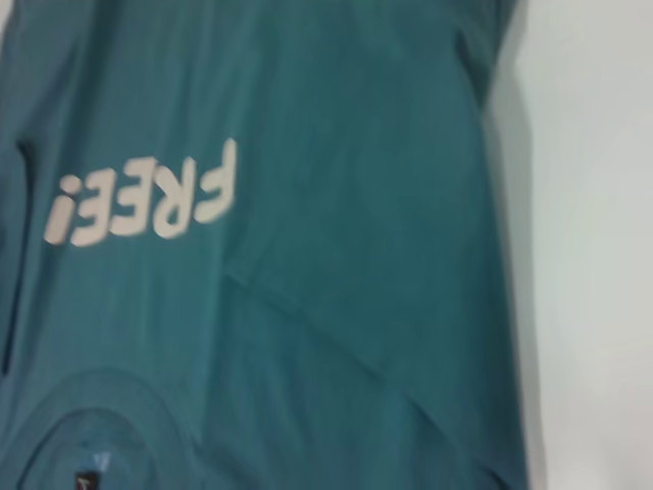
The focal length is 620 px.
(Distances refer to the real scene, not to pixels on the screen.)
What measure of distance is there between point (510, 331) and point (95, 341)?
26.1cm

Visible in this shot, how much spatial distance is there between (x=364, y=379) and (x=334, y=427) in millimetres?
26

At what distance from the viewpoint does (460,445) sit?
24.3 centimetres

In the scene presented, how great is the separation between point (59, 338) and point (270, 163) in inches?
7.44

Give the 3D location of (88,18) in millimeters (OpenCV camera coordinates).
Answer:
(-192, -180, 491)

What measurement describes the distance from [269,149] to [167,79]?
121 millimetres

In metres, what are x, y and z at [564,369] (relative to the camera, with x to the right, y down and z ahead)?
(0.088, 0.046, 0.236)

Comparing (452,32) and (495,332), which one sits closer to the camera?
(495,332)

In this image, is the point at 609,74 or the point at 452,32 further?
the point at 452,32

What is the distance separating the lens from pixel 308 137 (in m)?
0.338

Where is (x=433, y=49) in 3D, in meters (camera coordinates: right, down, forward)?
(0.049, -0.097, 0.304)

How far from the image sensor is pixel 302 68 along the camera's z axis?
1.167 ft

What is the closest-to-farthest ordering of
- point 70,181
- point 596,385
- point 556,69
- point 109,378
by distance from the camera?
point 596,385
point 556,69
point 109,378
point 70,181

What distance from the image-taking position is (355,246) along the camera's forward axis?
300 mm

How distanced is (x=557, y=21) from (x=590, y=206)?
8.8 centimetres

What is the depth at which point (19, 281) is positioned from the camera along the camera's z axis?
0.453m

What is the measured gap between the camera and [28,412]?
403 millimetres

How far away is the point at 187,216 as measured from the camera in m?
0.377

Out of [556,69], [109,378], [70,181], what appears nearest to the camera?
[556,69]

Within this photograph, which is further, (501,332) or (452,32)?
(452,32)

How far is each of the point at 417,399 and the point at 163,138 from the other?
25.1 centimetres

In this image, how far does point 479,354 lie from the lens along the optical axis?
0.823 feet

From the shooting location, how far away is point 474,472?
0.238 metres
